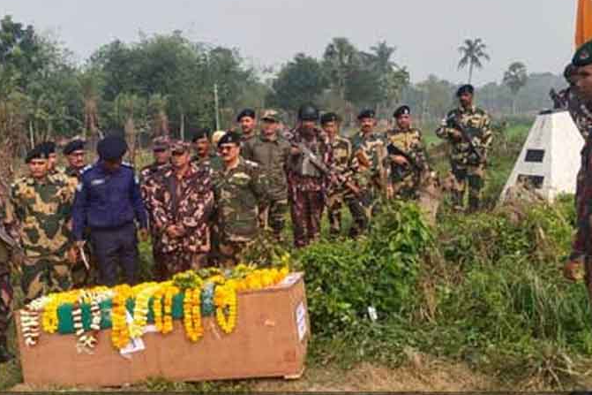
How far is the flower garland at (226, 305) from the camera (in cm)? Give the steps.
Opposite edges: (226, 282), (225, 333)
Real span ≈ 33.7 cm
Apparent span = √((226 − 225)² + (333 − 282)²) = 51 px
Focal length ≈ 630 px
Distance = focal length × real span / apparent span = 630 × 33.7 / 51 = 416.3 cm
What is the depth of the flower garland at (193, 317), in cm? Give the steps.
Opposite edges: (191, 288), (194, 341)
Real span ≈ 35.9 cm
Apparent span = √((194 − 191)² + (341 − 288)²) = 53 px
Distance = focal length × real span / apparent span = 630 × 35.9 / 53 = 426.7 cm
